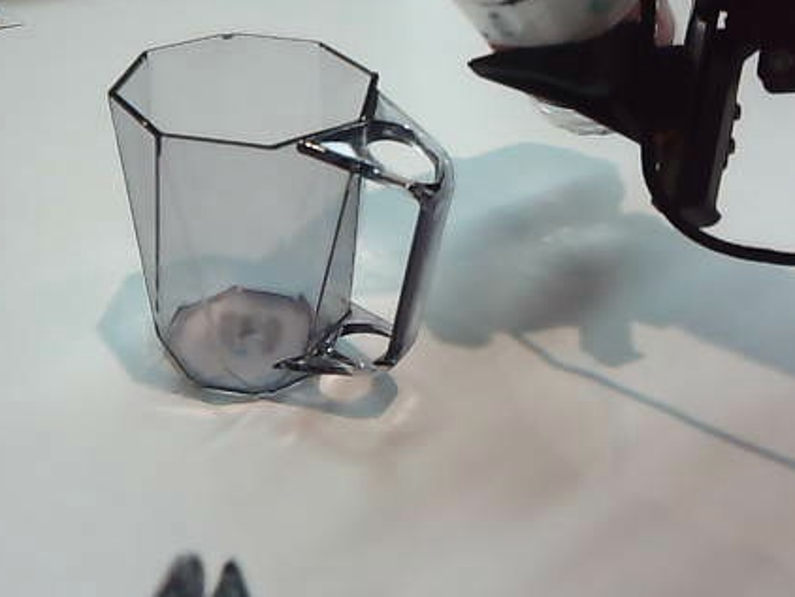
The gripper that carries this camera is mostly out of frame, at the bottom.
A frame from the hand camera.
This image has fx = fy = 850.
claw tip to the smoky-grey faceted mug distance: 6.4 inches
